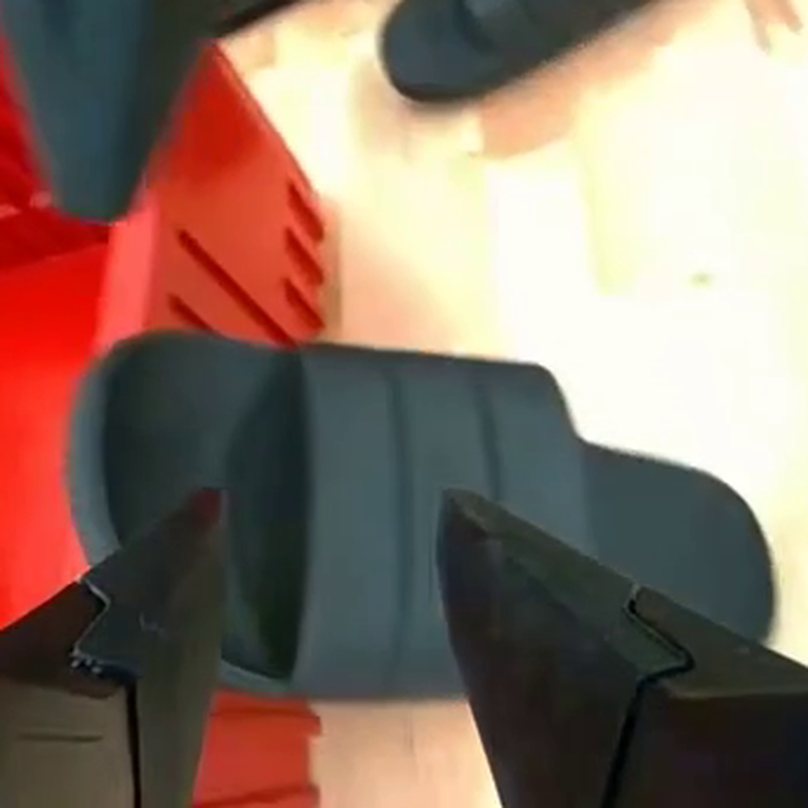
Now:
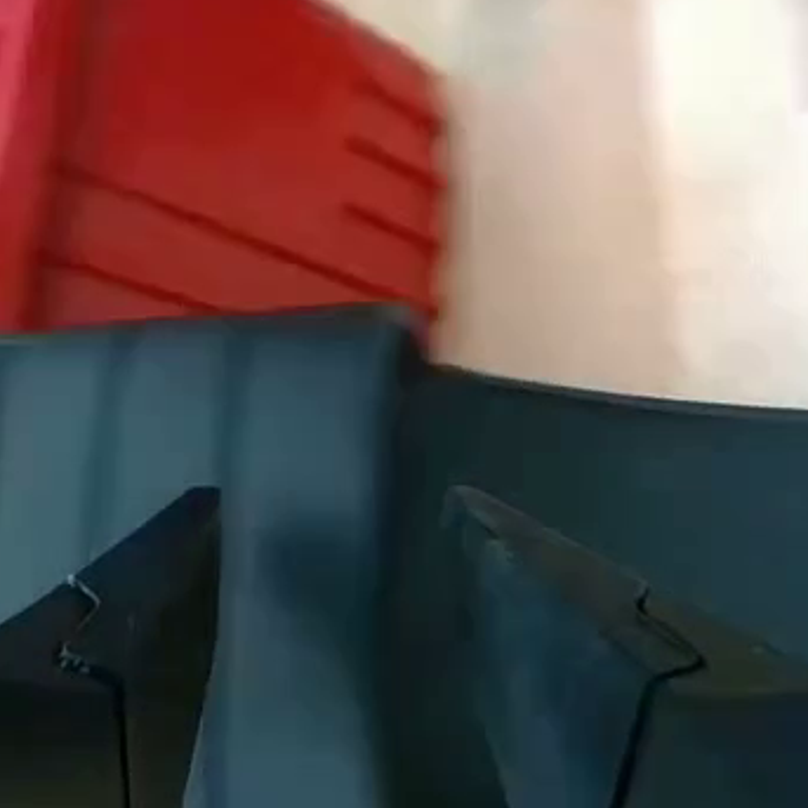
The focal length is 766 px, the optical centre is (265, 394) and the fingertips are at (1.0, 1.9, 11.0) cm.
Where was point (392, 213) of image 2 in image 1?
[305, 293]
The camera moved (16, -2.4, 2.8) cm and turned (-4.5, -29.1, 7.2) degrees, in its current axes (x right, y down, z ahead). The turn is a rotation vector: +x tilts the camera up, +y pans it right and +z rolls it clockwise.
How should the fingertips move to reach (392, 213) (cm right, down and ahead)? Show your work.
Same point in image 1: (305, 293)
Lens distortion: small
Corrected for the turn = (305, 293) rotated by (4.5, 29.1, -7.2) degrees = (727, 173)
Disparity in x = 727 - 392 = 335 px
Pixels from centre = 727 - 265 = 462 px
Depth = (focal length × move right - pixels from centre × move ahead) / disparity = (766 × 16 - 462 × 2.8) / 335 = (12256 - 1293.6) / 335 = 10962.4 / 335 = 32.7 cm
Right of the camera = (x - centre x) × depth / focal length = (392 - 265) × 32.7 / 766 = 5.4 cm
Down from the camera = (y - centre y) × depth / focal length = (213 - 394) × 32.7 / 766 = -7.7 cm
From the fingertips = (right, down, depth) - fingertips = (5.4, -7.7, 32.7) - (1.0, 1.9, 11.0) = (4.4, -9.6, 21.7) cm
Is that point where the fingertips would close? no
